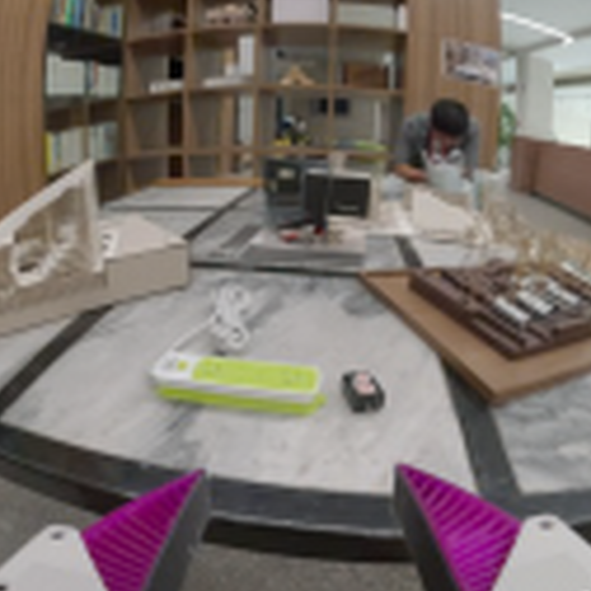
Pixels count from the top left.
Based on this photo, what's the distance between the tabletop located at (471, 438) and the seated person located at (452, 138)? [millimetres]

1910 millimetres

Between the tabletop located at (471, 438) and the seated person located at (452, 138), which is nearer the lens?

the tabletop

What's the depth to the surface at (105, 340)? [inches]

23.0 inches

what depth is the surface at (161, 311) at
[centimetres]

68.0 centimetres

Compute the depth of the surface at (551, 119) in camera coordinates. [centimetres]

586.4 centimetres

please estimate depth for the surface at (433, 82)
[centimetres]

256.3 centimetres

